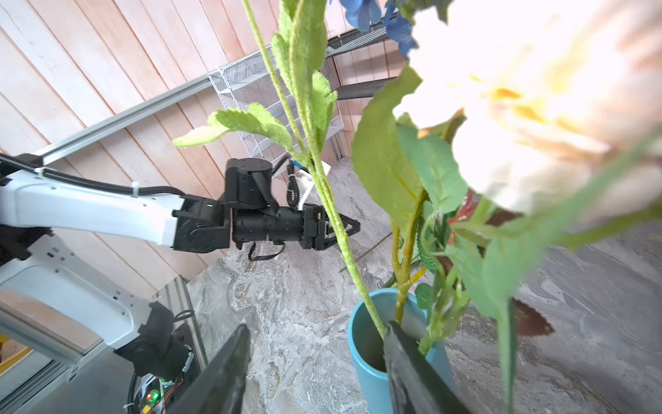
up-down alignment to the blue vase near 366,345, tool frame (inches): down: 4.5
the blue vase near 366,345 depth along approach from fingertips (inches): 2.7
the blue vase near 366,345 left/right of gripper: right
